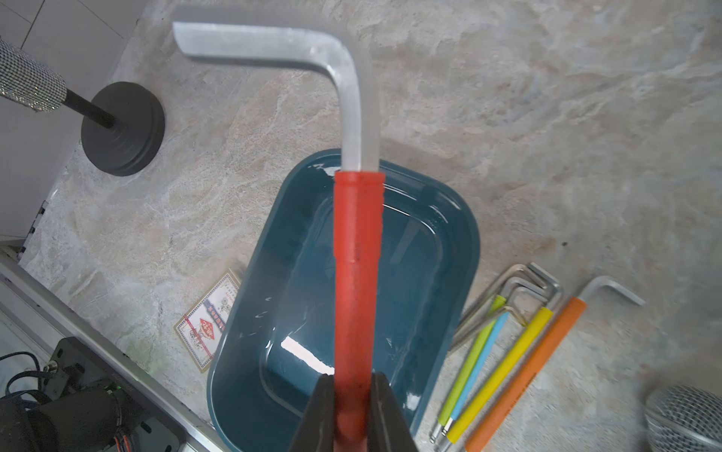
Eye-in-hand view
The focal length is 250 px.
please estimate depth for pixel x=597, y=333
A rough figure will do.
9 inches.

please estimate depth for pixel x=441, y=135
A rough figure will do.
10 inches.

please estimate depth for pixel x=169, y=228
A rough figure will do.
13 inches.

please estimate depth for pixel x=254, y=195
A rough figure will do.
12 inches.

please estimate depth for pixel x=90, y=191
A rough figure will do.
14 inches.

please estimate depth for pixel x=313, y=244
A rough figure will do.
11 inches.

